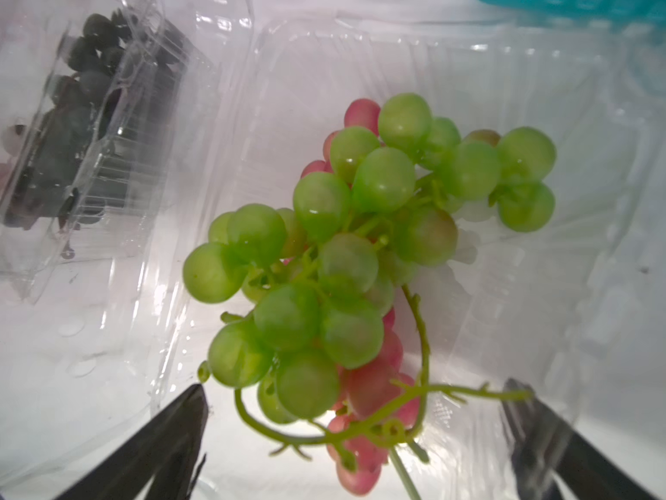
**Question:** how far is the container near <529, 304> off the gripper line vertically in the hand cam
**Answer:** 1.0 cm up.

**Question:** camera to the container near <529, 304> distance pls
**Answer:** 12.3 cm.

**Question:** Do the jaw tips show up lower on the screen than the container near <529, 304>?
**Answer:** Yes.

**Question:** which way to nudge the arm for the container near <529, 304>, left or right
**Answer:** Right.

